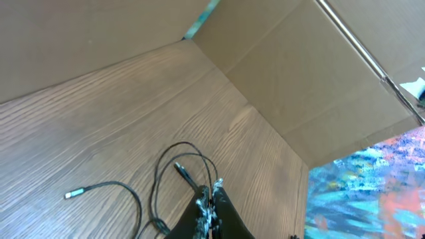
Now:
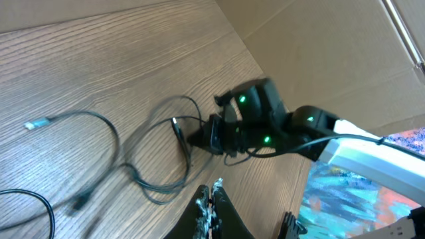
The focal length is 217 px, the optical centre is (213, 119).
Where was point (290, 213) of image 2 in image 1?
[295, 236]
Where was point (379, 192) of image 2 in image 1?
[379, 201]
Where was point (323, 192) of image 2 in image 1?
[326, 210]
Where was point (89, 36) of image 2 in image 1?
[82, 93]
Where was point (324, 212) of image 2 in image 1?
[331, 230]
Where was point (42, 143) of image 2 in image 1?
[44, 202]
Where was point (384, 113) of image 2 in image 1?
[365, 124]
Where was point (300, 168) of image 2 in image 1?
[298, 188]
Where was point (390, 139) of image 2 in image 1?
[376, 148]
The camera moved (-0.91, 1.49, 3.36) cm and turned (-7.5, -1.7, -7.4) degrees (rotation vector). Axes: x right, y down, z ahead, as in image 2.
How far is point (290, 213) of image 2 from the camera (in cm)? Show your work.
Match in image 1: (295, 236)
Lens distortion: small
Without the rotation = (295, 236) rotated by (7.5, 1.7, 7.4) degrees = (284, 212)
Disparity in x = 284 - 290 = -6 px, too small to triangulate
Depth ≈ 66.6 cm
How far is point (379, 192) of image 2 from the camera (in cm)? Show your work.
Match in image 1: (379, 201)
Lens distortion: small
Without the rotation = (379, 201) rotated by (7.5, 1.7, 7.4) degrees = (371, 192)
Disparity in x = 371 - 379 = -8 px, too small to triangulate
Depth ≈ 93.6 cm
